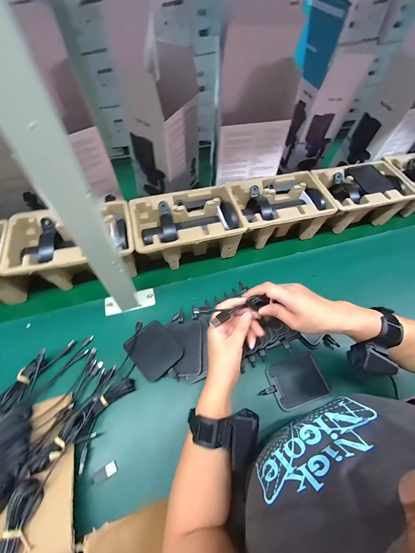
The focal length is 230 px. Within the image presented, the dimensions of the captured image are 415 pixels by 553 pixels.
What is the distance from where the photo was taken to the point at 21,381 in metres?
0.385

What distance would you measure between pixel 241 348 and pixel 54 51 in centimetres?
62.8

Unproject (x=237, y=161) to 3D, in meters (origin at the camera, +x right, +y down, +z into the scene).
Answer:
(0.068, -0.259, 0.526)

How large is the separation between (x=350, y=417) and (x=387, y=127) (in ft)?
2.212

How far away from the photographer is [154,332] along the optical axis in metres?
0.452

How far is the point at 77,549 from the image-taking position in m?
0.281

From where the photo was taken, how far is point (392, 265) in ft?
2.077

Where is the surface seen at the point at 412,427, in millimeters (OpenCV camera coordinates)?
(209, 154, 238)

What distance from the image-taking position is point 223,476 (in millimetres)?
313

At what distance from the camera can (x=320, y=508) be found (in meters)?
0.201

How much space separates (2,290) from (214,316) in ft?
1.330

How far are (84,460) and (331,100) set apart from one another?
2.920 feet

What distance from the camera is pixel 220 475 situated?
313mm

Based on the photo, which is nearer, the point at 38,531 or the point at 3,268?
the point at 38,531

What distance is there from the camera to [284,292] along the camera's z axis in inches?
12.98

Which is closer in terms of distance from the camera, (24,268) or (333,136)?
(24,268)

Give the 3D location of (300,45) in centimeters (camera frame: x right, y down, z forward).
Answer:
(23.1, -57.4, 58.1)

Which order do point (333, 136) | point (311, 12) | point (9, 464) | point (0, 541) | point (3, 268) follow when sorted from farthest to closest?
point (333, 136) → point (311, 12) → point (3, 268) → point (9, 464) → point (0, 541)

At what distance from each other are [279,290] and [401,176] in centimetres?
55.1

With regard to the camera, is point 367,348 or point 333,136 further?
point 333,136

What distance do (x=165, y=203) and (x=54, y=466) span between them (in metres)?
0.477

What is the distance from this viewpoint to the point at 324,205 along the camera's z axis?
0.545 m

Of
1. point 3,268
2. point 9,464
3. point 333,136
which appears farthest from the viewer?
point 333,136
